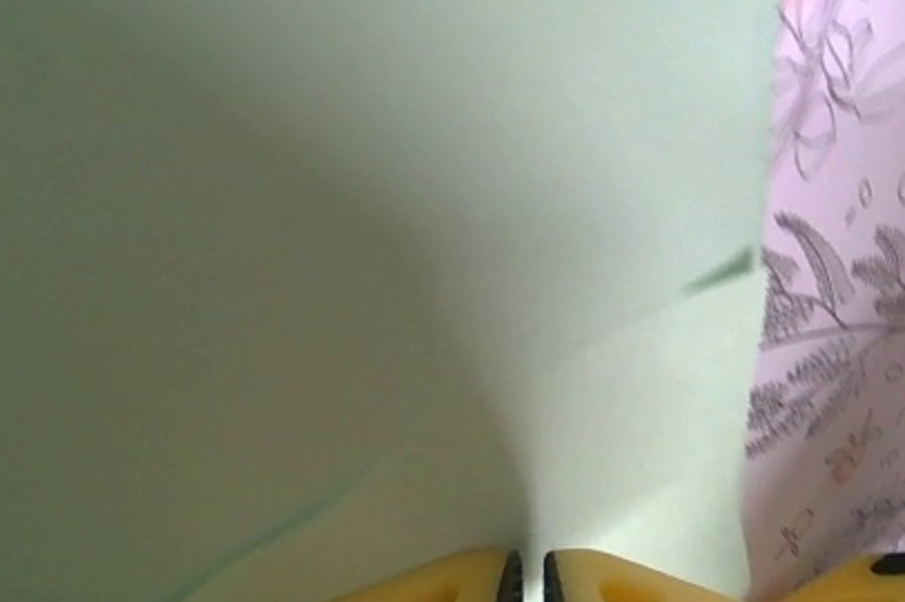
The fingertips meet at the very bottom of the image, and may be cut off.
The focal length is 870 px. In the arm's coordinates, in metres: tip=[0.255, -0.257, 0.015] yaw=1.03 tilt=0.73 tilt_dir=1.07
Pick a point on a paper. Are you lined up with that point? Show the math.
Paper: pixel (239, 134)
Going straight down, the gripper lands at: (523, 581)
Offset right in the picture ≈ -0.024 m
Offset up in the picture ≈ 0.054 m
Picture right, in the arm's axes = (cos(yaw), sin(yaw)) = (cos(1.03), sin(1.03)) = (0.515, 0.857)
Picture up, in the arm's axes = (-sin(yaw), cos(yaw)) = (-0.857, 0.515)
Move = offset right × picture right + offset up × picture up = -0.024 × (0.515, 0.857) + 0.054 × (-0.857, 0.515) = (-0.059, 0.007) m
Goal = tip + move = (0.255, -0.257) + (-0.059, 0.007) = (0.196, -0.250) m
Length of the move = √((-0.059)² + 0.007²) = 0.059 m
Lined up (within 0.02 m)? 0.059 ≥ 0.02, so no
